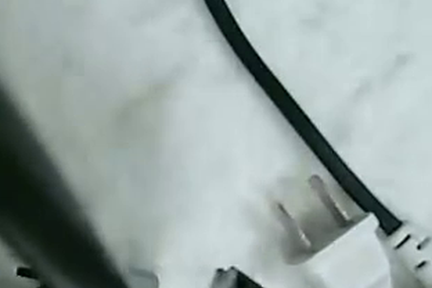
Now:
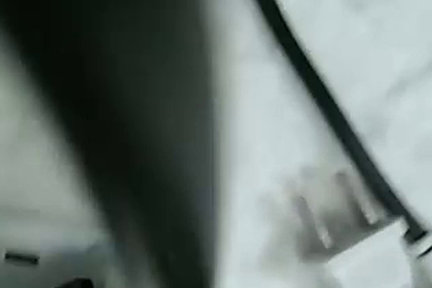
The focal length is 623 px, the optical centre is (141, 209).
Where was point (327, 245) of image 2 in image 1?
[308, 245]
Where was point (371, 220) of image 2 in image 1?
[348, 217]
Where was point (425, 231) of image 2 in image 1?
[400, 223]
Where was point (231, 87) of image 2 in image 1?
[205, 109]
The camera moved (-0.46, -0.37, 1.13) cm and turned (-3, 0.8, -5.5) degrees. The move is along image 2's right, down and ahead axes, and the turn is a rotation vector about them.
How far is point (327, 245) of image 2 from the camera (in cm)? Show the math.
Same point in image 1: (308, 245)
Lens distortion: small
With the camera's turn undone = (308, 245) rotated by (3, -0.8, 5.5) degrees = (296, 228)
Disparity in x = 296 - 327 = -31 px
Pixels from centre = 296 - 141 = 155 px
Depth = (focal length × move right - pixels from centre × move ahead) / disparity = (623 × (-0.46) - 155 × 1.13) / (-31) = (-286.58 - 175.15) / (-31) = -461.73 / (-31) = 14.9 cm
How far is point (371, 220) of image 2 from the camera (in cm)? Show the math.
Same point in image 1: (348, 217)
Lens distortion: small
With the camera's turn undone = (348, 217) rotated by (3, -0.8, 5.5) degrees = (338, 204)
Disparity in x = 338 - 371 = -33 px
Pixels from centre = 338 - 141 = 197 px
Depth = (focal length × move right - pixels from centre × move ahead) / disparity = (623 × (-0.46) - 197 × 1.13) / (-33) = (-286.58 - 222.61) / (-33) = -509.19 / (-33) = 15.4 cm
